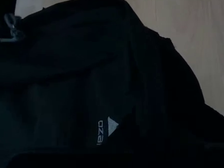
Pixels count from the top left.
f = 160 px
**Question:** Of the point at (202, 35) and the point at (7, 119), which has the smaller depth?
**Answer:** point at (202, 35)

**Question:** Of the point at (10, 114) and the point at (142, 118), which has the smaller depth?
**Answer:** point at (142, 118)

**Question:** Of the point at (30, 56) and the point at (184, 22), which has the smaller depth?
**Answer:** point at (184, 22)

**Question:** Find the depth of the point at (9, 126). In cm, please. Just the number.
**Answer:** 20.6

**Question:** distance the point at (10, 114) and the point at (7, 119)
In cm, please. Just the number.
**Answer:** 0.7

